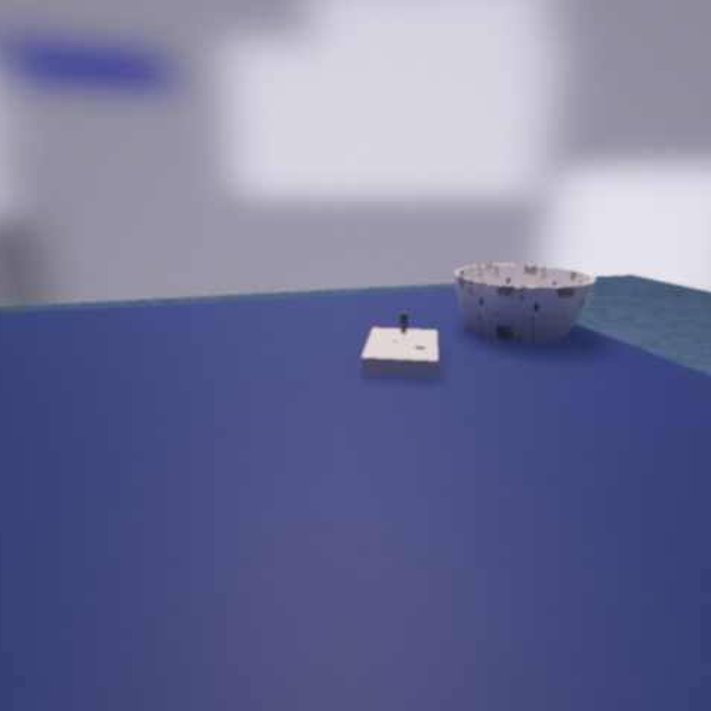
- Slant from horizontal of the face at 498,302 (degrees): 79
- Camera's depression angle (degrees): 19
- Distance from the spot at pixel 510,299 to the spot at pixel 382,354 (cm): 16
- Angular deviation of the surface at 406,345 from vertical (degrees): 90
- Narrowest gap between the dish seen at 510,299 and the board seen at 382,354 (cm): 6
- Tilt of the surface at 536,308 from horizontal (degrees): 77
